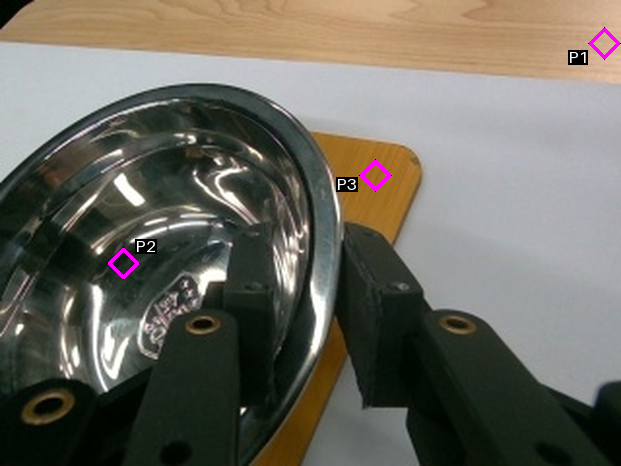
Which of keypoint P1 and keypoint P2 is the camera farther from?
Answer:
Keypoint P1
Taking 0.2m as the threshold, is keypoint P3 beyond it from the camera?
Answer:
No
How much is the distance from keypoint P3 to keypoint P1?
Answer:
0.127m
